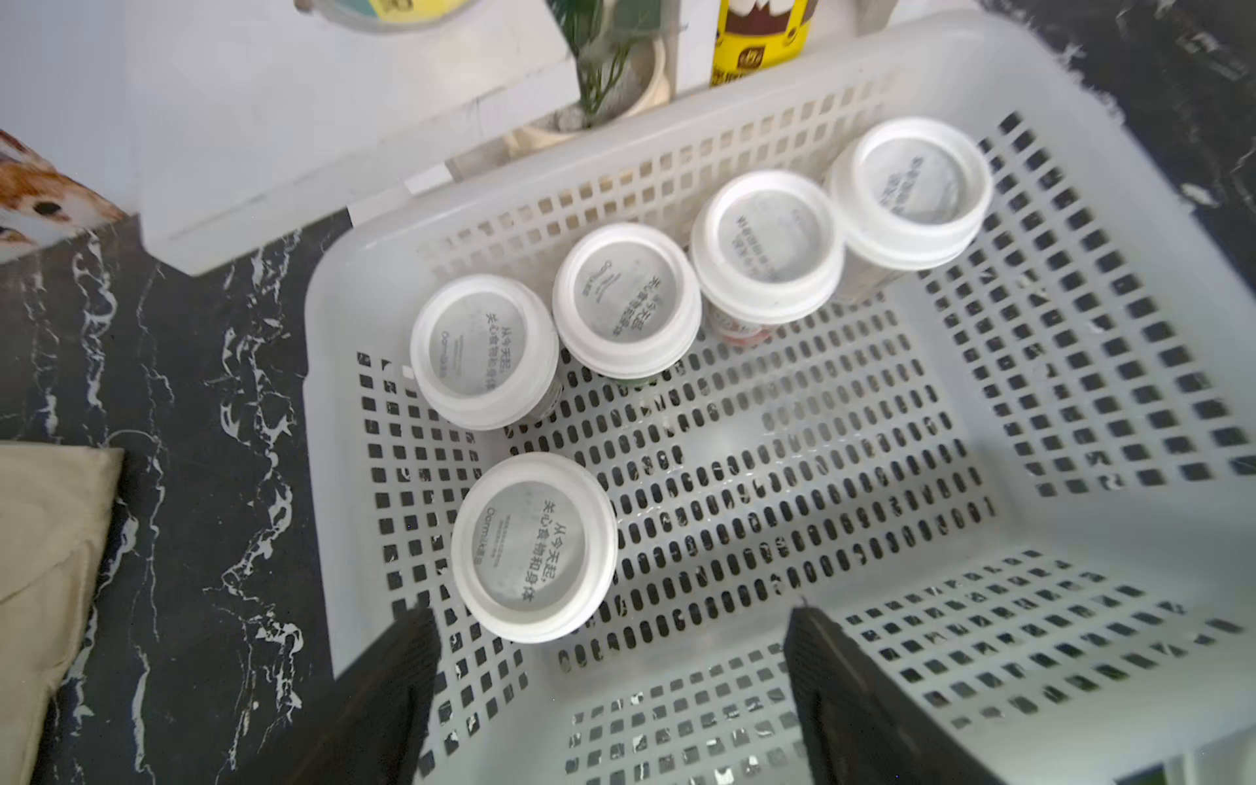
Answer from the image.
In a list sorted by increasing x-coordinate, would an object exactly at the image centre come before or after the white lattice basket @ (970,464)? Answer: before
Would the white lattice basket @ (970,464) sit on the left once the photo is rotated through 180 degrees? Answer: yes
